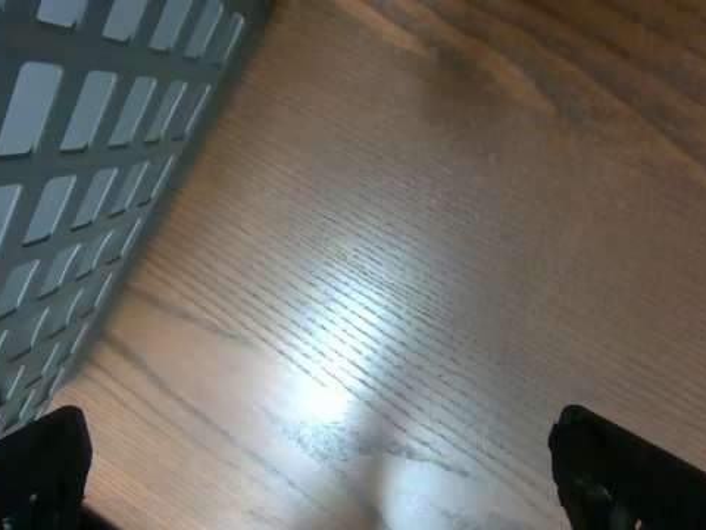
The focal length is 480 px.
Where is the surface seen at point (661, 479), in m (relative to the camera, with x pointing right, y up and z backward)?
(0.042, -0.030, -0.068)

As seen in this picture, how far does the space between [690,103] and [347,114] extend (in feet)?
0.48

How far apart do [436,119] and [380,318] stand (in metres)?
0.10

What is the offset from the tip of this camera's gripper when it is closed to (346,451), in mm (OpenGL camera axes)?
(4, -76, -187)

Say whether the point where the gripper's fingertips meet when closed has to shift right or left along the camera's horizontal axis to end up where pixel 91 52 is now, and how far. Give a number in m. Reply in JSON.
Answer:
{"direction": "left", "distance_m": 0.061}

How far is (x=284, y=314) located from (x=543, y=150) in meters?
0.16

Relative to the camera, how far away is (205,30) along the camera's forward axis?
0.564ft

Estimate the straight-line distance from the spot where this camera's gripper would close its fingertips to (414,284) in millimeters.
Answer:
162

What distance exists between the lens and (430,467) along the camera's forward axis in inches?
10.71

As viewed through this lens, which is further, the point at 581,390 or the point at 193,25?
the point at 581,390

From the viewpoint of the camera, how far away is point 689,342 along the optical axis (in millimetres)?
228

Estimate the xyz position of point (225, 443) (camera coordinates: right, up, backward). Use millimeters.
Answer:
(-82, -115, -301)

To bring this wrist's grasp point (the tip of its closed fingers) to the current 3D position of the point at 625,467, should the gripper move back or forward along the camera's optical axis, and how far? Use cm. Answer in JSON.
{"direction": "back", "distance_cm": 2.1}

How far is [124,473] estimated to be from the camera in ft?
1.08

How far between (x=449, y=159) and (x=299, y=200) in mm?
79

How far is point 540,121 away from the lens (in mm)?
220

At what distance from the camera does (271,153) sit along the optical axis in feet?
0.82

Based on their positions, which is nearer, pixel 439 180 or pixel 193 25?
pixel 193 25

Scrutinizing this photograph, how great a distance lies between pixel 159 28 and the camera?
14.7 centimetres

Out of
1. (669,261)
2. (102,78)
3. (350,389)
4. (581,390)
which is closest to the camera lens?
(102,78)

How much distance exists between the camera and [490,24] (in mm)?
215

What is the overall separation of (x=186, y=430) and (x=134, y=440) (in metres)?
0.04

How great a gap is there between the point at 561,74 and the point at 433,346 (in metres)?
0.14

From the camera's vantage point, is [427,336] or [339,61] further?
[427,336]

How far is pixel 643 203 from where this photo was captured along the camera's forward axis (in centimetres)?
21.9

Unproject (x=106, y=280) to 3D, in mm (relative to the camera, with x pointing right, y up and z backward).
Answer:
(-137, -9, -254)

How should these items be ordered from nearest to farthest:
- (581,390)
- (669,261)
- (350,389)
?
(669,261)
(581,390)
(350,389)
